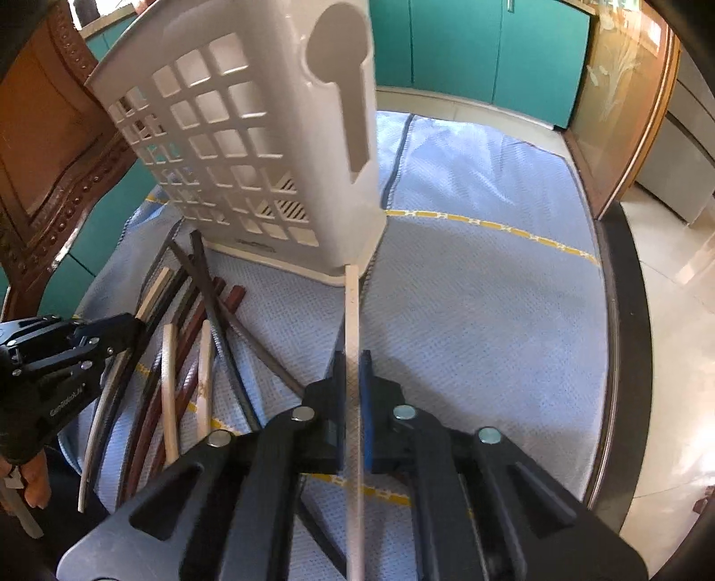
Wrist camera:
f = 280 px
[request] Work out whether the basket at <250, 134> or the white chopstick at <351, 309> is the more distant one.
[reply] the white chopstick
[request] Work out whether pixel <237, 385> or pixel <290, 309> is the more distant one.
[reply] pixel <290, 309>
[request] Work out whether pixel <312, 225> or pixel <212, 268> is the more distant one.
[reply] pixel <212, 268>
[request] Work out whether pixel <126, 351> or pixel <453, 82> is the more distant one.
[reply] pixel <453, 82>
[request] So how far away from us is pixel <323, 295> in this picture? A rough figure will do.
[reply] 15 cm
